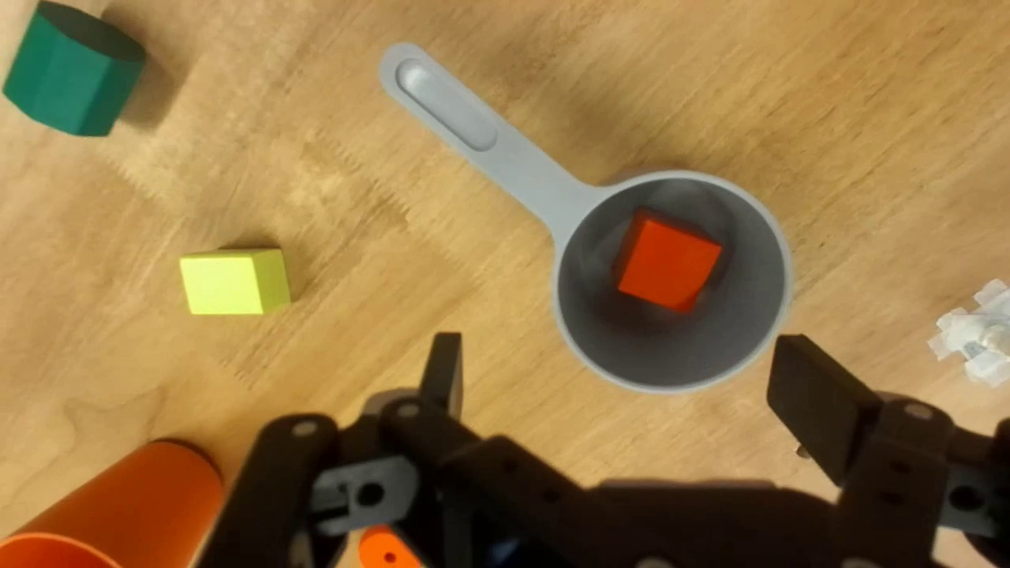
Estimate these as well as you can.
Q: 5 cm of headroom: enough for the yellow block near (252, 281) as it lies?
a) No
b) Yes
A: b)
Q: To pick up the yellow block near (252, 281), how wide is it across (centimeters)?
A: 2.9 cm
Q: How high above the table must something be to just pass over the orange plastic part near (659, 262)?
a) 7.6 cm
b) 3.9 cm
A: b)
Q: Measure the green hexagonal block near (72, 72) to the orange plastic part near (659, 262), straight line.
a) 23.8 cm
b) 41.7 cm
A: a)
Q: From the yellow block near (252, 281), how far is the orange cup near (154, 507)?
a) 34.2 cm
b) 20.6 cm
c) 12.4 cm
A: c)
